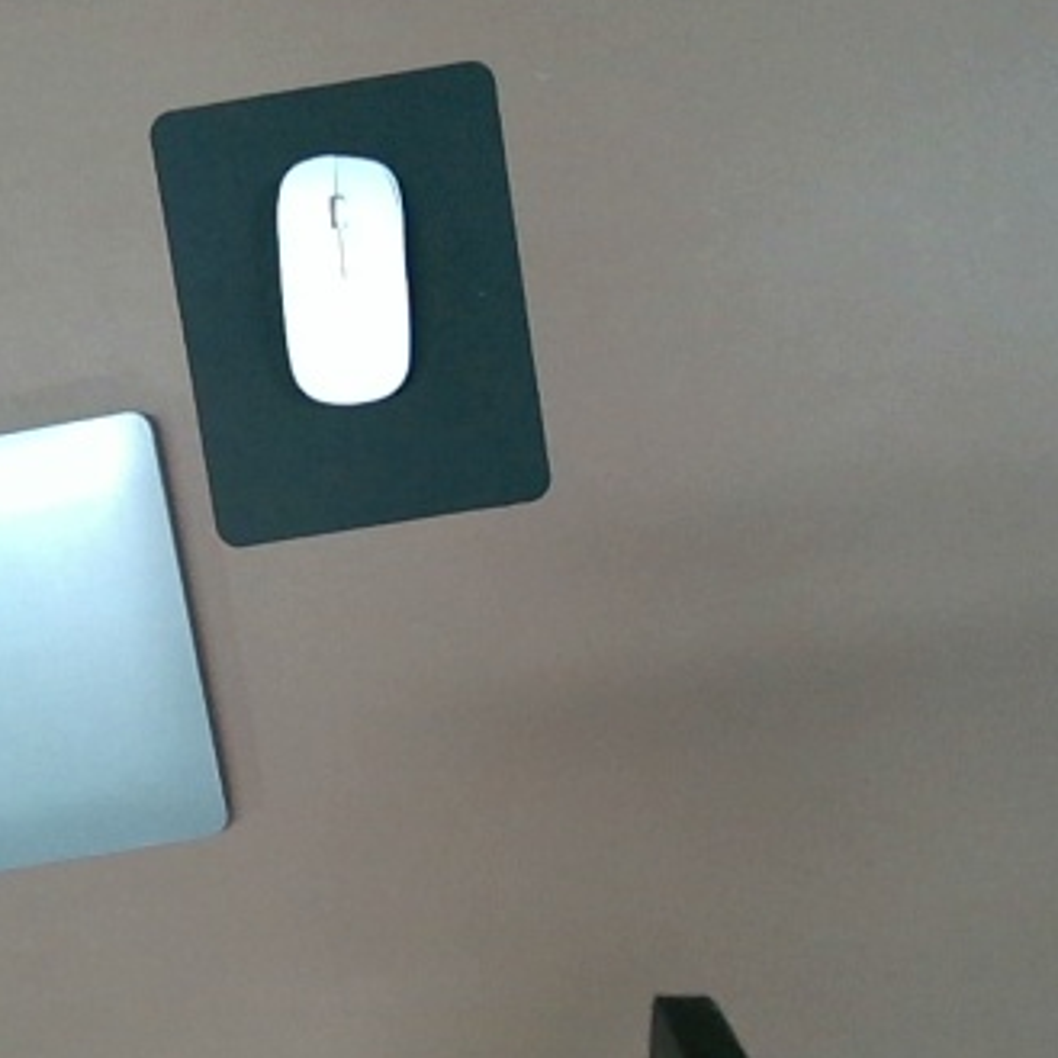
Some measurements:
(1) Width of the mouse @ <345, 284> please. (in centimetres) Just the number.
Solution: 5.9
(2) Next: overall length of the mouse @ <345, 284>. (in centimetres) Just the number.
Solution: 11.2
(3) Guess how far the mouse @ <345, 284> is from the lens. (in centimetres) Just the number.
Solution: 56.5
